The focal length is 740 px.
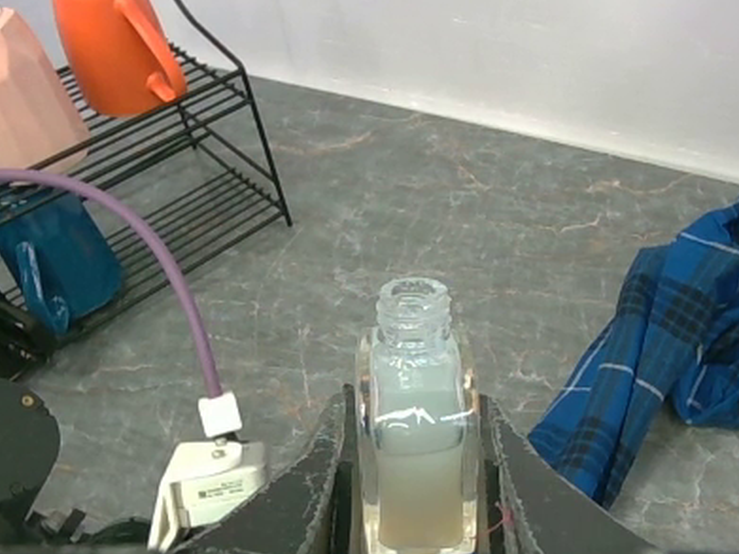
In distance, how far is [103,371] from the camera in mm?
632

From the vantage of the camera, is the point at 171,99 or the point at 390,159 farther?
the point at 390,159

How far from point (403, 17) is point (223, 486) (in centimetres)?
62.3

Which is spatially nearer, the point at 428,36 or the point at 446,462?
the point at 446,462

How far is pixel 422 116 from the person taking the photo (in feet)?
2.775

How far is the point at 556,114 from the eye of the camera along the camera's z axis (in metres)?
0.790

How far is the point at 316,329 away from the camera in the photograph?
2.072ft

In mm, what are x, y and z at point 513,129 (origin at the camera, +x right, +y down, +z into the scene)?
(159, -162, 812)

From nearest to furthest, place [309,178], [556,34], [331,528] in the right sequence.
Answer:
[331,528] < [556,34] < [309,178]

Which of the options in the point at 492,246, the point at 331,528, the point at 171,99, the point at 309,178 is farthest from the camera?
the point at 309,178

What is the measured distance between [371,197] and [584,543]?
26.85 inches

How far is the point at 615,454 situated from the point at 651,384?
2.15 inches

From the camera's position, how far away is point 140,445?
0.573m

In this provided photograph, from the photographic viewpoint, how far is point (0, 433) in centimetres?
29.5

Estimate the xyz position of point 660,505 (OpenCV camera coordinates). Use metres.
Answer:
(0.195, 0.153, 0.472)

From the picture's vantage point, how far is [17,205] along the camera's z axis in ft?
1.941

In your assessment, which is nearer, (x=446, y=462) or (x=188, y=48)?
(x=446, y=462)

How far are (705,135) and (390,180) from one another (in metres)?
0.319

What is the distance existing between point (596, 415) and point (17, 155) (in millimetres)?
452

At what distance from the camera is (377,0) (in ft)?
2.698

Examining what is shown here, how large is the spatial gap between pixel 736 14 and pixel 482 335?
36.1 centimetres

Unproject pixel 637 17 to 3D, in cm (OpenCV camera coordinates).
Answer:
(25.1, -24.2, 67.9)

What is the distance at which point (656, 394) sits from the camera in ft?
1.559
